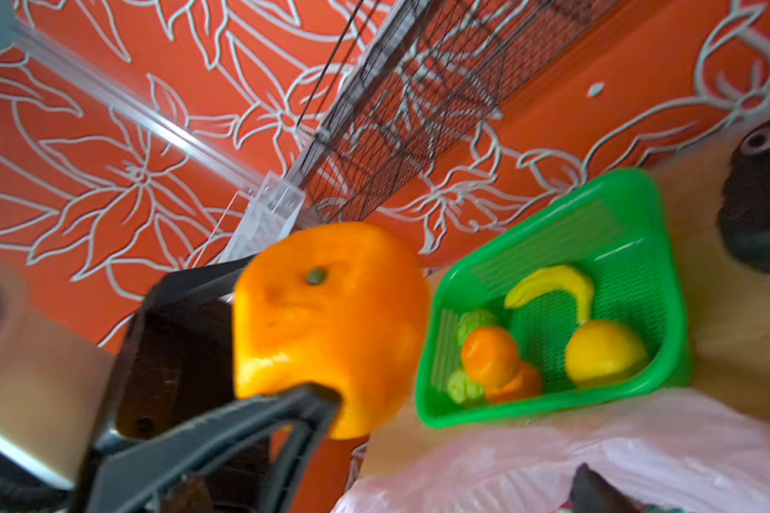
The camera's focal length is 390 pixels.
Query: If a detector's box slid from the yellow fruit at 603,352 onto the orange fruit at 330,323 by mistake, did it slide left or right?
Result: Left.
Query: If the plastic bag at 664,461 is the target, which direction of camera turn would correct the aim, right or left?
Result: Right.
Query: Assuming the lens faces south, is the yellow fruit at 603,352 west or east of the orange fruit at 330,323?
Result: West.
